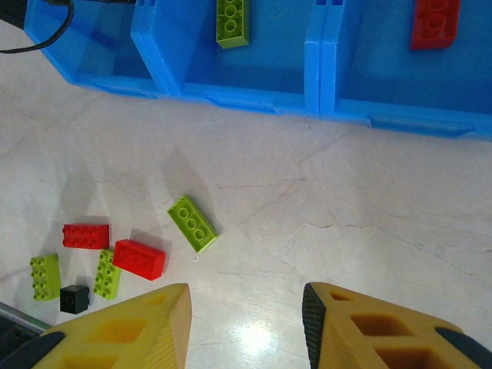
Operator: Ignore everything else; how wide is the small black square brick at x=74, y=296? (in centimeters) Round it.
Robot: 4 centimeters
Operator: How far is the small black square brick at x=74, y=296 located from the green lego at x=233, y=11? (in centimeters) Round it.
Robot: 41 centimeters
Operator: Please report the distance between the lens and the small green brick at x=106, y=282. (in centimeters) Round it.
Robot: 40 centimeters
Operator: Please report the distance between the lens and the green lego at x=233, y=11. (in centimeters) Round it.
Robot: 33 centimeters
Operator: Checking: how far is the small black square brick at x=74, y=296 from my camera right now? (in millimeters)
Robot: 404 millimeters
